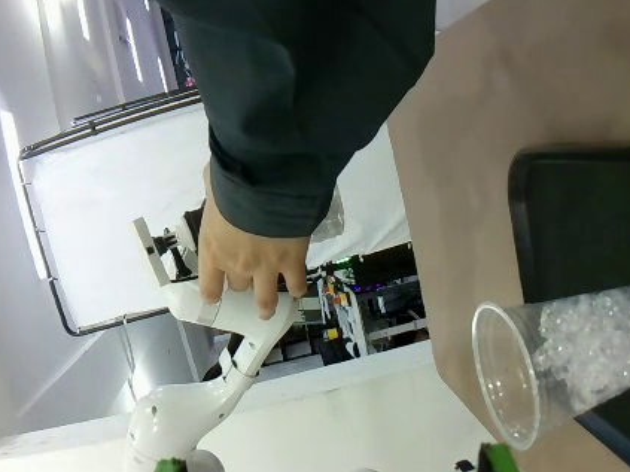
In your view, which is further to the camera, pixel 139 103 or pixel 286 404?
pixel 139 103

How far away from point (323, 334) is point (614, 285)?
3591 millimetres

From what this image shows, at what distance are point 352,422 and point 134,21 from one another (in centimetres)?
682.4

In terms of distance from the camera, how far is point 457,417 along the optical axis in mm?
1891

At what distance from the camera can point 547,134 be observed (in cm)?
45.0

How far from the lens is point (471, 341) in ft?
2.570

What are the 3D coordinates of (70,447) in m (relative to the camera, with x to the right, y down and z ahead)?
(-0.960, 0.811, 1.814)

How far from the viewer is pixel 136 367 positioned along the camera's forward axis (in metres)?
4.352

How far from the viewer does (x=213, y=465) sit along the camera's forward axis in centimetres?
79.7

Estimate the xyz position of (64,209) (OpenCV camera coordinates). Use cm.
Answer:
(-117.4, -14.9, 232.4)

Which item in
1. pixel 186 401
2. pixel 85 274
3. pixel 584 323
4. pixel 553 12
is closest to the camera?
pixel 584 323

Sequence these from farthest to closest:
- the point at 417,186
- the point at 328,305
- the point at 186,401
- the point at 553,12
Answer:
the point at 328,305, the point at 417,186, the point at 186,401, the point at 553,12

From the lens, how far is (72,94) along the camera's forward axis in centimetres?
419.6

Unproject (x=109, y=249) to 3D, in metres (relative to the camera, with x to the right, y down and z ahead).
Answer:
(-0.954, 0.048, 2.351)

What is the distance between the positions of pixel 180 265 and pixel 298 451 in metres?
1.507

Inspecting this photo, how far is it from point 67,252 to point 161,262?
205.7 centimetres

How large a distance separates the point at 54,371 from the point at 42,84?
7.192 feet

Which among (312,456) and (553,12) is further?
(312,456)

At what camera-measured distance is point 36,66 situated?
11.648 ft

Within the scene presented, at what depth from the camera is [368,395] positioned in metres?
1.864

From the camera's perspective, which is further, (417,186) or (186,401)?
(417,186)

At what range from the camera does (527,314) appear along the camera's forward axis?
28.6 cm

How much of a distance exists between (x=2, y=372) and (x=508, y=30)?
2.671 metres
